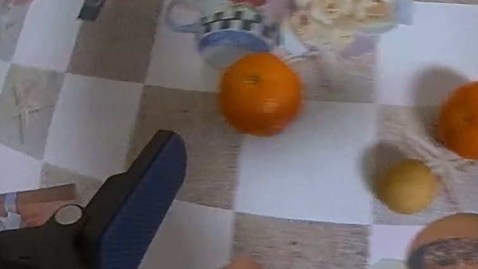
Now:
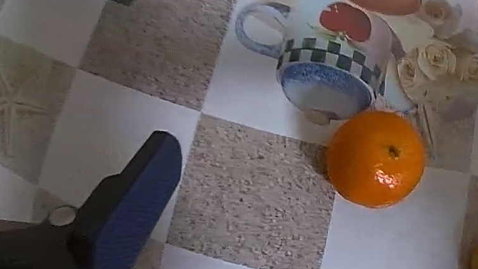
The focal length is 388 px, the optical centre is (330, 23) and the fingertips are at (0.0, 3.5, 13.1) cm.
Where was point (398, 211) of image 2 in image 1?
[303, 145]
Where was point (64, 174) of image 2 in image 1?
[59, 148]
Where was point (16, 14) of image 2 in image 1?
[25, 47]
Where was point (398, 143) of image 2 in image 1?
[261, 73]
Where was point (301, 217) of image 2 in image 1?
[217, 155]
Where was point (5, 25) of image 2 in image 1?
[19, 56]
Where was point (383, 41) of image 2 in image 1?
[279, 1]
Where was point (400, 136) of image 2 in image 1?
[262, 67]
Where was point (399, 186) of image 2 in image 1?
[276, 110]
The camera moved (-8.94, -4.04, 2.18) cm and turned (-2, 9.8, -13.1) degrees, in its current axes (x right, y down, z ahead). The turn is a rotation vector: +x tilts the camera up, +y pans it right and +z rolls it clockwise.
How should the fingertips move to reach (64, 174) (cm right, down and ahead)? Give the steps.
Match in image 1: (59, 148)
Lens distortion: too large to triangulate
Depth by eye ≈ 13.4 cm
Right of the camera ≈ -11.9 cm
Down from the camera ≈ 6.8 cm
Offset = (right, down, depth) - fingertips = (-11.9, 6.8, 13.4) - (0.0, 3.5, 13.1) = (-11.9, 3.3, 0.3) cm
Is that point where the fingertips would close? no
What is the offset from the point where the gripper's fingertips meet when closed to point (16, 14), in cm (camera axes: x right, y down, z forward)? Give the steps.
Match in image 1: (25, 47)
Lens distortion: too large to triangulate
Depth by eye ≈ 15.8 cm
Right of the camera ≈ -16.9 cm
Down from the camera ≈ -0.5 cm
Offset = (right, down, depth) - fingertips = (-16.9, -0.5, 15.8) - (0.0, 3.5, 13.1) = (-16.9, -4.0, 2.7) cm
Is that point where the fingertips would close? no
